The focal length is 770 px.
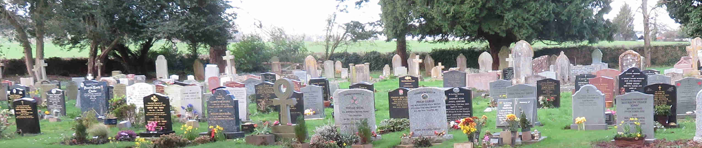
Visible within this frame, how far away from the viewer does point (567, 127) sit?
11996 mm

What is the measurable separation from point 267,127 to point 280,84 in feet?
2.48

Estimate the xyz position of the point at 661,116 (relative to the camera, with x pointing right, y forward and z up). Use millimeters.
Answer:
(4850, 11534, -668)

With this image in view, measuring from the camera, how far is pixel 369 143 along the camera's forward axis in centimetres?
1018

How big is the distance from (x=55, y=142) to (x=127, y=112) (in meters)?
2.40

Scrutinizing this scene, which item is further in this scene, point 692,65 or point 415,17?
point 415,17

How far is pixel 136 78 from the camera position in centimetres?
2325

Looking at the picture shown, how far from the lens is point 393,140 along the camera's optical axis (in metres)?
11.5

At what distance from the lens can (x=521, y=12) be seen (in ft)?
105

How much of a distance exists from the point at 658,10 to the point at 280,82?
33.4m

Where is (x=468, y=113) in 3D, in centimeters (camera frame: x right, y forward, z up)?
(197, 1274, -66)

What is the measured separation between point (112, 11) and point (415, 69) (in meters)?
13.0

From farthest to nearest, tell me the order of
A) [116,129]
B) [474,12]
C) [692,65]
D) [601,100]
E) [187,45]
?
[187,45] > [474,12] > [692,65] > [116,129] > [601,100]

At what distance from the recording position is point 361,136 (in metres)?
10.3

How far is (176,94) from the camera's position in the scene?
52.9 ft

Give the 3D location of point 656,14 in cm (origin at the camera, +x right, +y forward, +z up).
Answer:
(1717, 4153, 334)

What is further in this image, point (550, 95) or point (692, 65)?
point (692, 65)

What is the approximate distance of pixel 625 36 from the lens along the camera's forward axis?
208 ft

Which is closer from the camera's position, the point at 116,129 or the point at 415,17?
the point at 116,129

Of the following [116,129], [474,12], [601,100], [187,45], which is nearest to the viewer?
[601,100]

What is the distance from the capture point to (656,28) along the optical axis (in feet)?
148

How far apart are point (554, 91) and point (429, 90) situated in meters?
5.17

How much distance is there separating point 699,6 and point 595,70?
1157 cm
